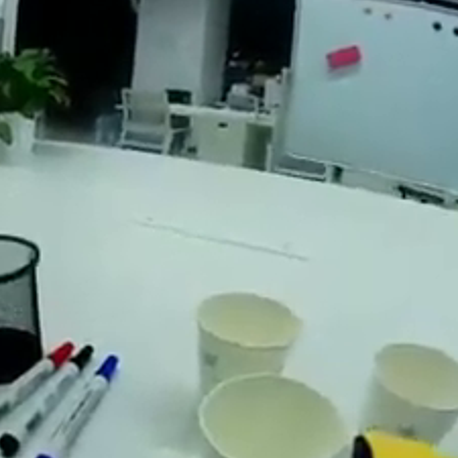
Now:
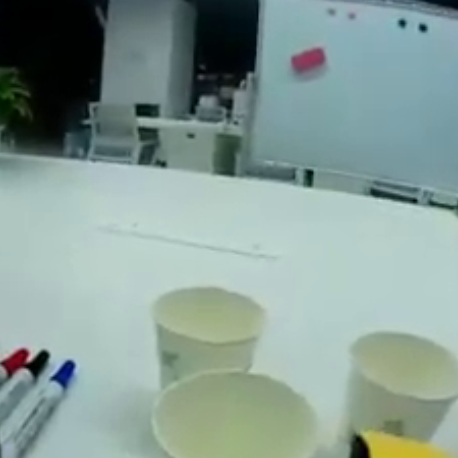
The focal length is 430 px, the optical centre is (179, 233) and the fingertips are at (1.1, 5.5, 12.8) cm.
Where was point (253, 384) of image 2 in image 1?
[287, 389]
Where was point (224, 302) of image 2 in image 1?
[262, 308]
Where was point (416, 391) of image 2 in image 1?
[429, 402]
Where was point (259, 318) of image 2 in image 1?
[294, 327]
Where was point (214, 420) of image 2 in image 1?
[253, 419]
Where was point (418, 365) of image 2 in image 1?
[433, 378]
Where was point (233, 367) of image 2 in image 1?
[267, 370]
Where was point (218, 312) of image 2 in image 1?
[256, 318]
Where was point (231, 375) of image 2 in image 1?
[267, 379]
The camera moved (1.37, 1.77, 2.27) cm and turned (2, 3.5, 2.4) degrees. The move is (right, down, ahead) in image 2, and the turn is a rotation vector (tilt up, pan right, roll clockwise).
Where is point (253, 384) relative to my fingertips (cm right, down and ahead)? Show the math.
In image 1: (287, 389)
Lens distortion: too large to triangulate
Depth by eye ~ 20.1 cm
Right of the camera ~ 3.6 cm
Down from the camera ~ 7.5 cm
Offset = (right, down, depth) - fingertips = (3.6, 7.5, 20.1) - (1.1, 5.5, 12.8) = (2.5, 2.0, 7.3) cm
Between the fingers? no
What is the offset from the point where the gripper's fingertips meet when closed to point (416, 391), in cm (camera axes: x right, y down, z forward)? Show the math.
In image 1: (429, 402)
Lens distortion: too large to triangulate
Depth by eye ~ 23.2 cm
Right of the camera ~ 15.1 cm
Down from the camera ~ 10.1 cm
Offset = (right, down, depth) - fingertips = (15.1, 10.1, 23.2) - (1.1, 5.5, 12.8) = (14.0, 4.6, 10.4) cm
Between the fingers? no
